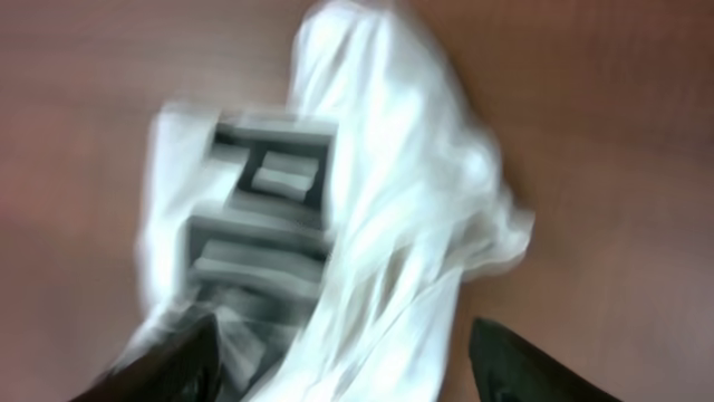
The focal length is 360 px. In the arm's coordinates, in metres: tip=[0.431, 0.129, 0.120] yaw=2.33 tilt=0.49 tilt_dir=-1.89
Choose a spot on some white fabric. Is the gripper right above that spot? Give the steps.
White fabric: at (430, 229)
Where the gripper would land: (397, 271)
Error right in the image ≈ 0.015 m
Error up in the image ≈ 0.022 m
Image right, in the arm's axes = (cos(yaw), sin(yaw)) = (cos(2.33), sin(2.33)) = (-0.688, 0.725)
Image up, in the arm's axes = (-sin(yaw), cos(yaw)) = (-0.725, -0.688)
Move = error right × image right + error up × image up = 0.015 × (-0.688, 0.725) + 0.022 × (-0.725, -0.688) = (-0.026, -0.004) m
Goal = tip + move = (0.431, 0.129) + (-0.026, -0.004) = (0.405, 0.125) m
Distance to move = √((-0.026)² + (-0.004)²) = 0.026 m
Lined up (within 0.02 m)? 0.026 ≥ 0.02, so no
